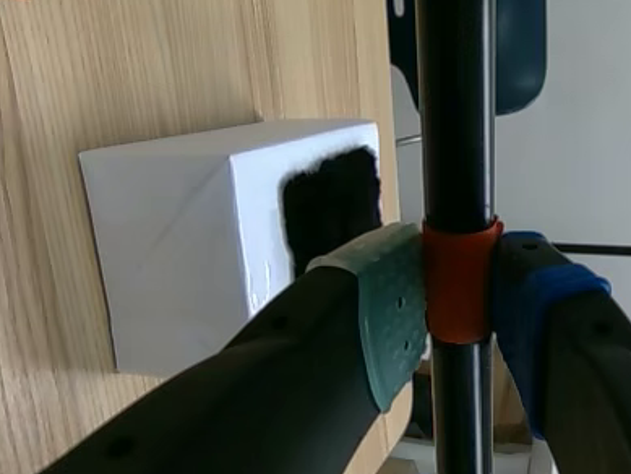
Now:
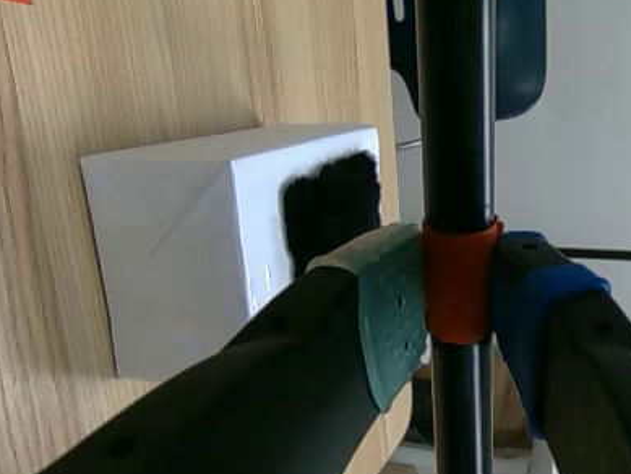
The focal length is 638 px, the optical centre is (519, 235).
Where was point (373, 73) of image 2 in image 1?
[373, 69]
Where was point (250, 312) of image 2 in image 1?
[250, 310]
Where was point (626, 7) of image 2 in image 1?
[627, 2]
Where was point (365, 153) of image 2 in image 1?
[365, 148]
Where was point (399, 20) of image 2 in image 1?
[399, 16]
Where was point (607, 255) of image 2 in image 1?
[606, 251]
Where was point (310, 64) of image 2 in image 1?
[310, 59]
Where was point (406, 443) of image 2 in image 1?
[406, 439]
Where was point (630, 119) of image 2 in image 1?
[630, 114]
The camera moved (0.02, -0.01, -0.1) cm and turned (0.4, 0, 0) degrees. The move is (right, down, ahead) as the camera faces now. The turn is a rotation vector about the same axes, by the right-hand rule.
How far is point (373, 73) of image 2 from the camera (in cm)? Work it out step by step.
Same point in image 1: (373, 69)
Lens distortion: small
With the camera's turn undone = (373, 69) rotated by (-0.4, 0, 0) degrees = (373, 74)
Shift in y = 74 − 73 = 1 px, too small to triangulate
Estimated depth ≈ 59.1 cm
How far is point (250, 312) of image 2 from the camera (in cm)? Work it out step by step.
Same point in image 1: (250, 310)
Lens distortion: small
With the camera's turn undone = (250, 310) rotated by (-0.4, 0, 0) degrees = (250, 315)
Shift in y = 315 − 312 = 3 px, too small to triangulate
Estimated depth ≈ 28.4 cm
